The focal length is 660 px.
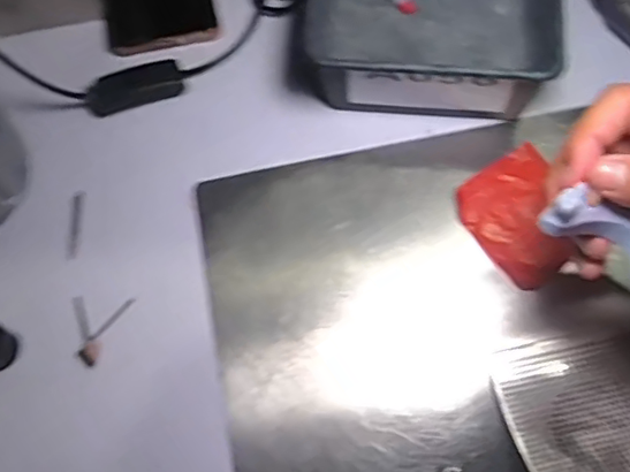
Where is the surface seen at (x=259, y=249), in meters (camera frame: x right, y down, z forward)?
(-0.034, 0.008, 0.415)

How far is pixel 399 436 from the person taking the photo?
36.4cm

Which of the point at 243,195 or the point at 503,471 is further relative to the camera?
the point at 243,195

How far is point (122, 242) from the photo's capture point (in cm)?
41.9

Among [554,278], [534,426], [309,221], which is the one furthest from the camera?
[309,221]

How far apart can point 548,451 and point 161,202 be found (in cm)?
27.0

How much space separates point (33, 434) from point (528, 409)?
0.271 meters

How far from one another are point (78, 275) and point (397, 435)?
0.698ft

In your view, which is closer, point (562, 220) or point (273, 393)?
point (562, 220)

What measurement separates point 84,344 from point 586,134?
295 mm

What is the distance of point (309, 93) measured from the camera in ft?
1.458

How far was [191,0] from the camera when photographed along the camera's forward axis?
56.9 cm

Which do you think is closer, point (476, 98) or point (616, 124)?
point (616, 124)

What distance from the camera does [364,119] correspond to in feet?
1.445

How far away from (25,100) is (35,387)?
19.3 cm

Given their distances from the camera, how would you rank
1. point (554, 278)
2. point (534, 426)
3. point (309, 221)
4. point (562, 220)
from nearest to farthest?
point (562, 220), point (534, 426), point (554, 278), point (309, 221)

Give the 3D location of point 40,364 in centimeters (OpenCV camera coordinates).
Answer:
(-15.7, 7.4, 38.8)

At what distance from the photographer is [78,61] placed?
468 mm

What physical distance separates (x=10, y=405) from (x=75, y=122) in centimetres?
18.6

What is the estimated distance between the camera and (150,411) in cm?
37.7

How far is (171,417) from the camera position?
37.5cm

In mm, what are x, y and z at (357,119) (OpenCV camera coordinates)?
(28, -78, 441)

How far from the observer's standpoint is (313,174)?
1.425ft
